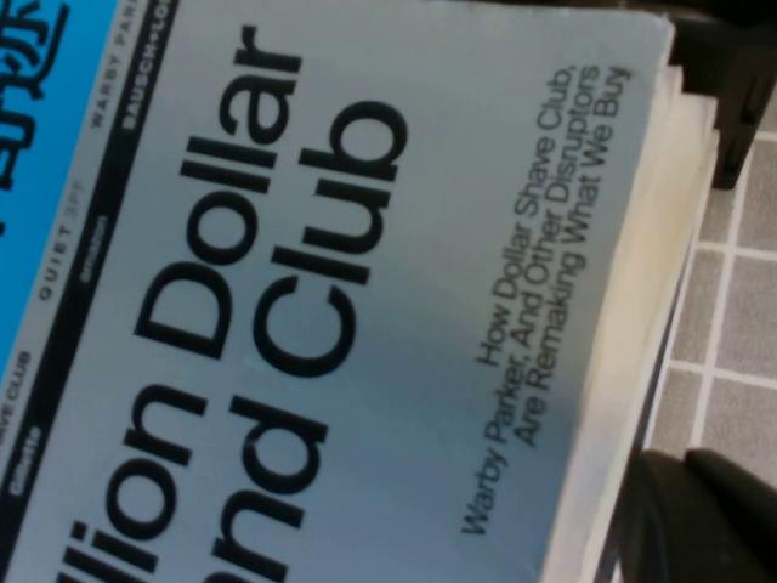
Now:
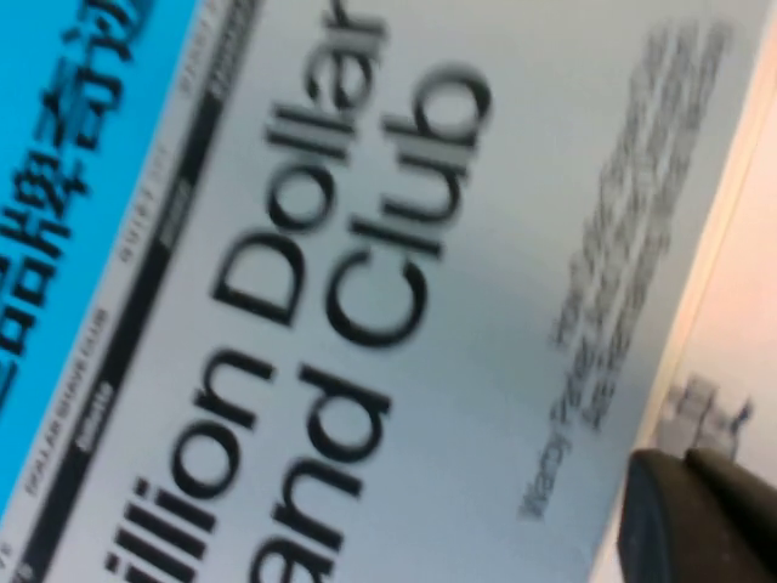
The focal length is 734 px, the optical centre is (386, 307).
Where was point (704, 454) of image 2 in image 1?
on the gripper
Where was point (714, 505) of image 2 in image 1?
on the gripper
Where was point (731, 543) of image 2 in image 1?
on the gripper
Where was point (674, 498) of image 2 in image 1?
on the gripper
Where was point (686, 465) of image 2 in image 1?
on the gripper
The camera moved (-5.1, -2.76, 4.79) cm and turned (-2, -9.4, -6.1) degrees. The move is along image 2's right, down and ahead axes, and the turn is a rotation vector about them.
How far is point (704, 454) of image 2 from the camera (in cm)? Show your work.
Match in image 1: it moves with the camera, so can't triangulate
Depth by eye: about 11.4 cm
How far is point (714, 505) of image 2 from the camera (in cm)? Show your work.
Match in image 1: it moves with the camera, so can't triangulate
Depth by eye: about 9.5 cm
